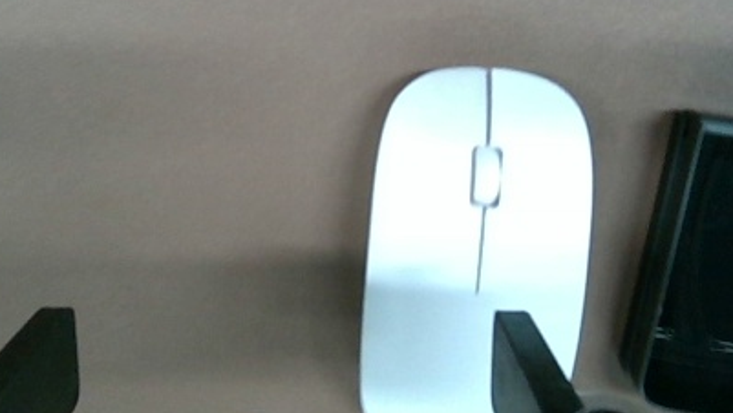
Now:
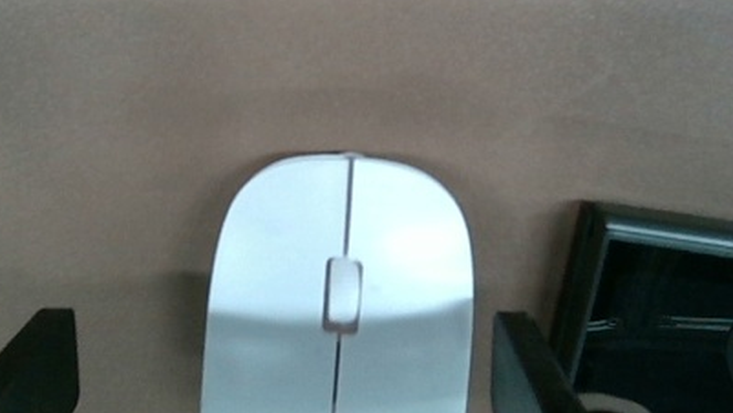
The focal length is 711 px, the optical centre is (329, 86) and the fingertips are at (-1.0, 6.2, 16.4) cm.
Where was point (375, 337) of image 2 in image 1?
[513, 214]
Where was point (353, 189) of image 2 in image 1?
[492, 90]
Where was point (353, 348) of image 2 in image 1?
[495, 224]
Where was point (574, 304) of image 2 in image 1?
[673, 194]
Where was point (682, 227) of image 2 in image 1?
out of view
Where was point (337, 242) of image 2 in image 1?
[481, 133]
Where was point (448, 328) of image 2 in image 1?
[573, 208]
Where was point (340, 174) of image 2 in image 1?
[481, 79]
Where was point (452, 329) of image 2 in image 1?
[576, 209]
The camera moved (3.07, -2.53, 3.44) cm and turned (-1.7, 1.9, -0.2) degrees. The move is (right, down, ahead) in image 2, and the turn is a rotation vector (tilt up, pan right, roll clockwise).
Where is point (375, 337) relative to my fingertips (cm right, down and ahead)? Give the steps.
Match in image 1: (513, 214)
Lens distortion: small
With the camera's turn undone = (513, 214) rotated by (1.7, -1.9, 0.2) degrees = (487, 192)
Shift in y = 192 − 337 = -145 px
Pixels from centre = 192 − 86 = 106 px
Depth = (focal length × move down − pixels from centre × move ahead) ÷ shift = (711 × (-2.53) − 106 × 3.44) ÷ (-145) = (-1798.83 − 364.64) ÷ (-145) = -2163.47 ÷ (-145) = 14.9 cm
Right of the camera = (x − centre x) × depth ÷ focal length = (375 − 329) × 14.9 ÷ 711 = 1.0 cm
Down from the camera = (y − centre y) × depth ÷ focal length = (337 − 86) × 14.9 ÷ 711 = 5.3 cm
Offset = (right, down, depth) − fingertips = (1.0, 5.3, 14.9) − (-1.0, 6.2, 16.4) = (2.0, -0.9, -1.5) cm
Would the fingertips close on that exact spot? maybe
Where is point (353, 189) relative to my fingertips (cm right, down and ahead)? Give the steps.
Match in image 1: (492, 90)
Lens distortion: small
With the camera's turn undone = (492, 90) rotated by (1.7, -1.9, 0.2) degrees = (467, 69)
Shift in y = 69 − 189 = -120 px
Pixels from centre = 69 − 86 = -17 px
Depth = (focal length × move down − pixels from centre × move ahead) ÷ shift = (711 × (-2.53) − (-17) × 3.44) ÷ (-120) = (-1798.83 − (-58.48)) ÷ (-120) = -1740.35 ÷ (-120) = 14.5 cm
Right of the camera = (x − centre x) × depth ÷ focal length = (353 − 329) × 14.5 ÷ 711 = 0.5 cm
Down from the camera = (y − centre y) × depth ÷ focal length = (189 − 86) × 14.5 ÷ 711 = 2.1 cm
Offset = (right, down, depth) − fingertips = (0.5, 2.1, 14.5) − (-1.0, 6.2, 16.4) = (1.5, -4.1, -1.9) cm
Would the fingertips close on that exact spot? no
